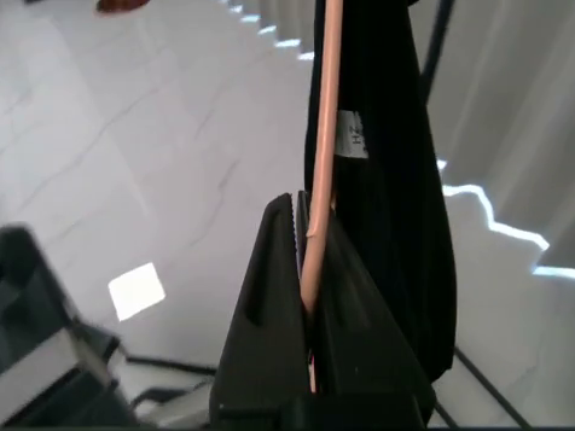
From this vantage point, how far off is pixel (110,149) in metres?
1.68 metres

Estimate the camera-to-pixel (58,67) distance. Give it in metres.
2.18 metres

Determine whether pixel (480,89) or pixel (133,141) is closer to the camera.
pixel (480,89)

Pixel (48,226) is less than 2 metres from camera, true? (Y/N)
Y

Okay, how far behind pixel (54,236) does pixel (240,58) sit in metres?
0.62 metres

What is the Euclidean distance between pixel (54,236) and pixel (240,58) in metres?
1.26 metres

